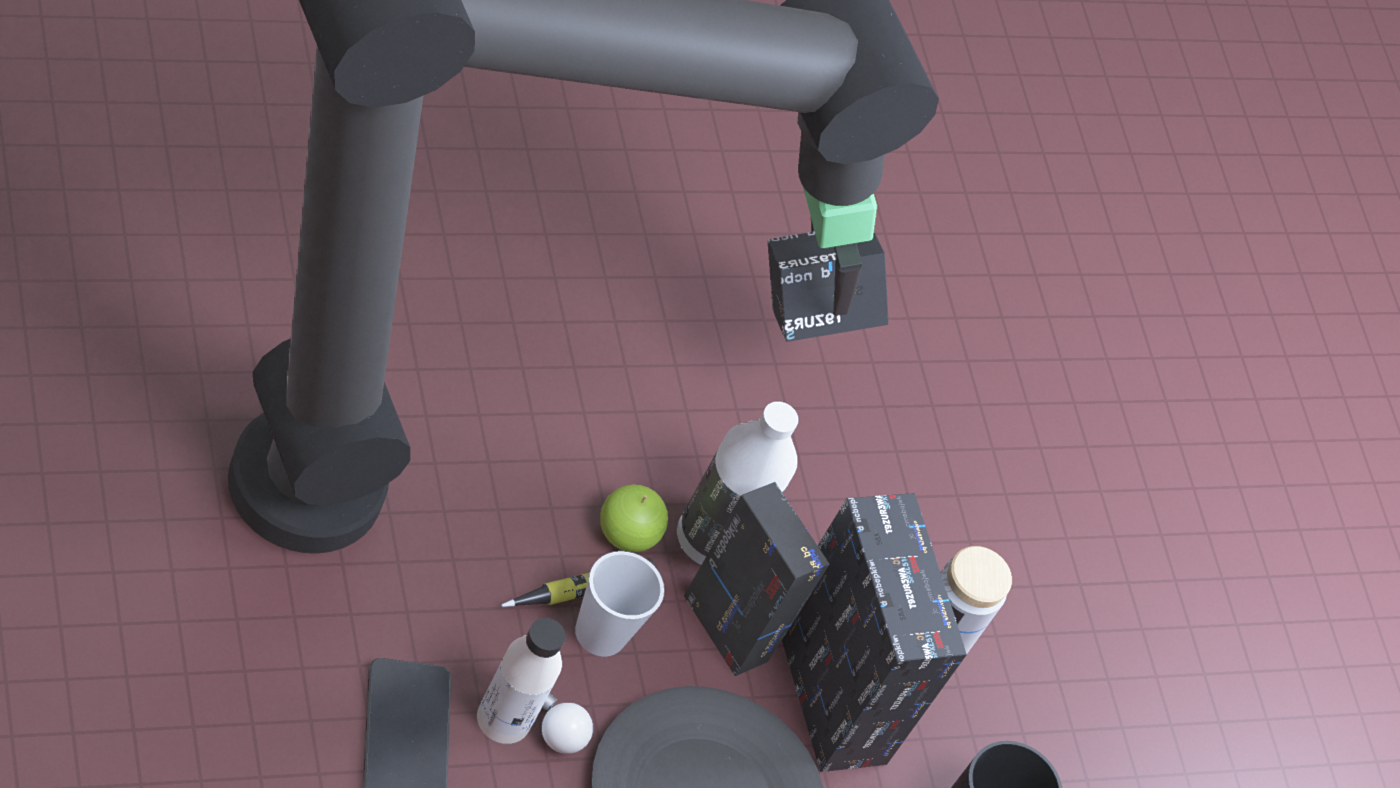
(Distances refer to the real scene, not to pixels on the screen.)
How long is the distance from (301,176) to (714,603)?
0.565 meters

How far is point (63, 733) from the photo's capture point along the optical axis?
2.734 metres

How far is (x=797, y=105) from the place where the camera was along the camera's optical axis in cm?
262.4

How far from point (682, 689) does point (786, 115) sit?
2.220 ft

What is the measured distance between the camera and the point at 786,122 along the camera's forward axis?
331.2cm

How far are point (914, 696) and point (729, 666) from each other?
0.196 meters

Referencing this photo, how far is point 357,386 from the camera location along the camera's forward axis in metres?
2.722

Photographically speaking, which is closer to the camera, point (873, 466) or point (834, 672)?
point (834, 672)

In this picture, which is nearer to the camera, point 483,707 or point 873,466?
point 483,707

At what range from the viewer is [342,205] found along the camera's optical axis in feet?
8.184

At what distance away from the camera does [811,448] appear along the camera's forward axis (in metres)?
3.105

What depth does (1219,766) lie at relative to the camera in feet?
9.982

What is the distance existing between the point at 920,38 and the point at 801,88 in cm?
84.4

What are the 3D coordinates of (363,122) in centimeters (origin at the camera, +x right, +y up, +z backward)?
(-23.9, 19.3, -240.1)

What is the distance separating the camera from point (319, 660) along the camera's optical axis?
111.74 inches

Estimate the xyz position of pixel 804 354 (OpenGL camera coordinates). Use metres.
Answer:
(0.098, 0.037, -3.162)

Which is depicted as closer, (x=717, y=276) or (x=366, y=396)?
(x=366, y=396)
